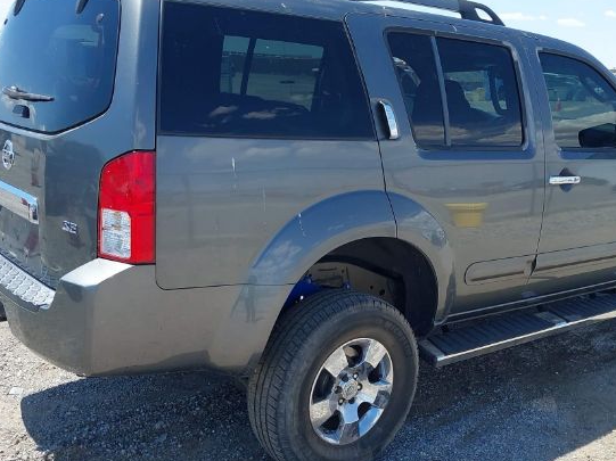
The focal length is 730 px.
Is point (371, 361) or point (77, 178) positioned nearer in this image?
point (77, 178)

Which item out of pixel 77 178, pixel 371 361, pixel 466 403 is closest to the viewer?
pixel 77 178

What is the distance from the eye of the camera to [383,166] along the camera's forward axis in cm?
327

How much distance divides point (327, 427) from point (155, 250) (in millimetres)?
1225

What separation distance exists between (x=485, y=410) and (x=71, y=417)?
2219mm

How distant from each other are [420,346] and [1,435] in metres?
2.09

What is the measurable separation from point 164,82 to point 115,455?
5.87 feet

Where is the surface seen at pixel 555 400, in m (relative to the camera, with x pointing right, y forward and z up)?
(1.45, 4.20, -1.00)

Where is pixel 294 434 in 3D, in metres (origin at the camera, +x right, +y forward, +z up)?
(-0.06, 3.12, -0.87)

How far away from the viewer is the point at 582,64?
14.2 ft

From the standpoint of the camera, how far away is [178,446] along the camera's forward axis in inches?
140

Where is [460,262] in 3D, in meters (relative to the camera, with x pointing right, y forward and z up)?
(0.77, 3.62, -0.16)

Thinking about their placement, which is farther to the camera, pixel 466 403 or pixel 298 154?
pixel 466 403

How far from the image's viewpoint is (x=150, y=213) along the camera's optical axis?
2.70 meters

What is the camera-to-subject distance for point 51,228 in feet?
9.72

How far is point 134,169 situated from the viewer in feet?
8.84

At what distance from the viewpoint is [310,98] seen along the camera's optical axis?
314 centimetres

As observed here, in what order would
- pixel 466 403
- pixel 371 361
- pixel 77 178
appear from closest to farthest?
pixel 77 178, pixel 371 361, pixel 466 403

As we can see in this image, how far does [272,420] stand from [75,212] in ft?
3.87

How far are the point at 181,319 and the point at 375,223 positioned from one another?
0.94m

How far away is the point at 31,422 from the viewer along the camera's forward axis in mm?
3712

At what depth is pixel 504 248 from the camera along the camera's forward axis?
3.79 meters
